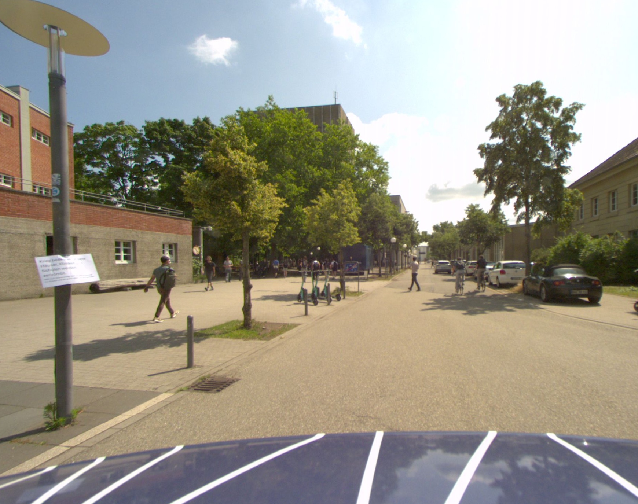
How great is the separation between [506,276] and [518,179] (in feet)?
18.4

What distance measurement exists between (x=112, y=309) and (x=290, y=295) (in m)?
6.78

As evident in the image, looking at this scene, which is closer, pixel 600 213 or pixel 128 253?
pixel 128 253

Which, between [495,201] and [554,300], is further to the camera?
[495,201]

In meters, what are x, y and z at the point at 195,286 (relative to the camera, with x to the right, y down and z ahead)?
(-7.23, 2.19, 22.33)

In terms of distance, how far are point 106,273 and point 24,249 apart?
3.40m

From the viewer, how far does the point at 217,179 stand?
7565 mm

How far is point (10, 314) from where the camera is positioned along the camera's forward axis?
471 inches

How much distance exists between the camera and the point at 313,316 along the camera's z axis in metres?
10.5

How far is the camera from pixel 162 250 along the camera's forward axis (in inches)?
850

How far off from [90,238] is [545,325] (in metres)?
18.6

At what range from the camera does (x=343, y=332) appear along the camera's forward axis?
8.14m

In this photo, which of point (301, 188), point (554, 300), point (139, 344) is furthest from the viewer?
point (301, 188)

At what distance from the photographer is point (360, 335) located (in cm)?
764

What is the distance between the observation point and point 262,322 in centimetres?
965

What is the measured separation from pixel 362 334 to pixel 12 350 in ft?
22.0

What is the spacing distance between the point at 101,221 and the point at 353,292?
40.2 feet

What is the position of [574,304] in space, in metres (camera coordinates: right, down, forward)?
(8.77, 1.80, 9.94)

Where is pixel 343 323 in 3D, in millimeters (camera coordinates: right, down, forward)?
(752, 1996, 9257)

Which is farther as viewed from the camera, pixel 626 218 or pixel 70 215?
pixel 626 218

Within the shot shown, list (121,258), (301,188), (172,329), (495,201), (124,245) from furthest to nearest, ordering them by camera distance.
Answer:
(301,188)
(124,245)
(121,258)
(495,201)
(172,329)

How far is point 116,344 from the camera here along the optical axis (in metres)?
7.63

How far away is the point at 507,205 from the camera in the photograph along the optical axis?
13944mm
